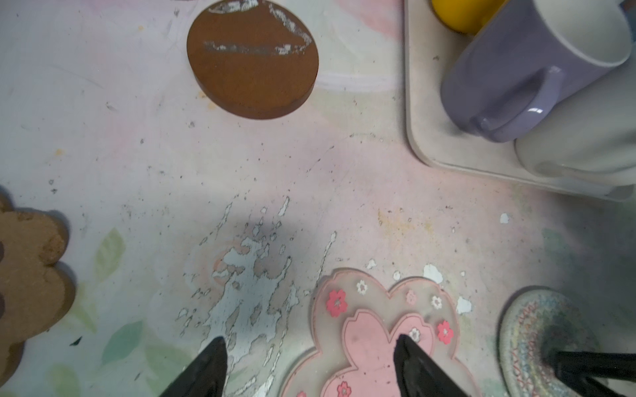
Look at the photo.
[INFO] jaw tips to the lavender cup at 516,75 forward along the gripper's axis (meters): 0.127
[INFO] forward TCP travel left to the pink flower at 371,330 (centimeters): 5.2
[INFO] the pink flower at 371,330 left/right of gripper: right
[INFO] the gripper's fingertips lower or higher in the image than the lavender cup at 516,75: lower
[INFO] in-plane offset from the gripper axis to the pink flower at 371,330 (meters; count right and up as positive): [0.048, -0.059]
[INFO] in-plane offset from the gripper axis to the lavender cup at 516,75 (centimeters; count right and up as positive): [15.4, 10.1]
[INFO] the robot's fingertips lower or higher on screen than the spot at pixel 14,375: higher
